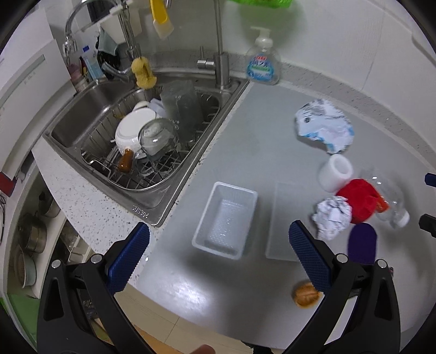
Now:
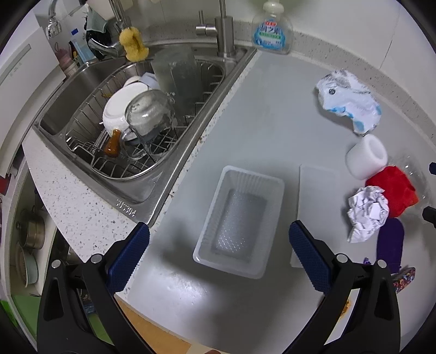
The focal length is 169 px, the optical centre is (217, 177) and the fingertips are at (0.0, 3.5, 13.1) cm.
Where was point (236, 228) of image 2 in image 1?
[223, 227]
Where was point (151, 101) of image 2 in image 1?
[160, 129]
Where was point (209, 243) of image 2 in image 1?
[203, 238]
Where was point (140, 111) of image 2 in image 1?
[151, 136]
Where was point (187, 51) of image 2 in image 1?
[190, 87]
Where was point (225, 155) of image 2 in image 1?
[218, 174]
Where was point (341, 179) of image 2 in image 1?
[309, 191]
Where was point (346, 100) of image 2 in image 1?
[319, 126]
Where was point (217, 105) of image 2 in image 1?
[213, 134]
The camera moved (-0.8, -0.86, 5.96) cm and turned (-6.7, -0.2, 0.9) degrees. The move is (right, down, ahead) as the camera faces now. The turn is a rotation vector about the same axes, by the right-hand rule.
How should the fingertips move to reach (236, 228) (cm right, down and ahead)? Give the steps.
Match in image 1: (223, 227)
Lens distortion: small
With the camera's turn undone = (223, 227) rotated by (6.7, 0.2, -0.9) degrees = (224, 206)
Parallax in y = 206 - 228 = -22 px
Pixels from centre = 206 - 177 = 29 px
Depth = (focal length · move down - pixels from centre · move ahead) / parallax = (169 · (-0.86) - 29 · 5.96) / (-22) = (-145.34 - 172.84) / (-22) = -318.18 / (-22) = 14.5 cm
Right of the camera = (x - centre x) · depth / focal length = (236 - 217) · 14.5 / 169 = 1.6 cm
Down from the camera = (y - centre y) · depth / focal length = (228 - 177) · 14.5 / 169 = 4.4 cm
Offset = (right, down, depth) - fingertips = (1.6, 4.4, 14.5) - (0.0, 3.5, 13.1) = (1.6, 0.9, 1.4) cm
Between the fingers? maybe
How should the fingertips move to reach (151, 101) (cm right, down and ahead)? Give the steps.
Match in image 1: (160, 129)
Lens distortion: too large to triangulate
Depth ≈ 22.3 cm
Right of the camera ≈ -10.0 cm
Down from the camera ≈ -11.5 cm
Offset = (right, down, depth) - fingertips = (-10.0, -11.5, 22.3) - (0.0, 3.5, 13.1) = (-10.0, -15.0, 9.2) cm
Between the fingers? no
